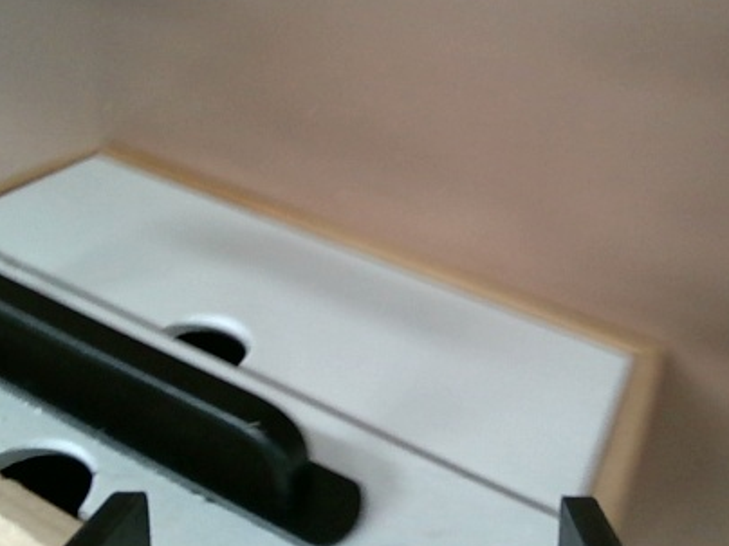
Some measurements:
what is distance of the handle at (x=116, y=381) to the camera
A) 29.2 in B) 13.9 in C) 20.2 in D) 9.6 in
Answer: D
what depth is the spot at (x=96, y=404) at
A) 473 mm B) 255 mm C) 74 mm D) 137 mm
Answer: B
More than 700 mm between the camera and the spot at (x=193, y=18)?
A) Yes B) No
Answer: B
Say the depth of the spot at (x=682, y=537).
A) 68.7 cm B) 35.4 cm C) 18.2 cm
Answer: B
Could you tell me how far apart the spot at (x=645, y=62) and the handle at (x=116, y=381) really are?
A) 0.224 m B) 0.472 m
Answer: A
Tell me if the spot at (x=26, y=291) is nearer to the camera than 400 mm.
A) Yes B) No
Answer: A
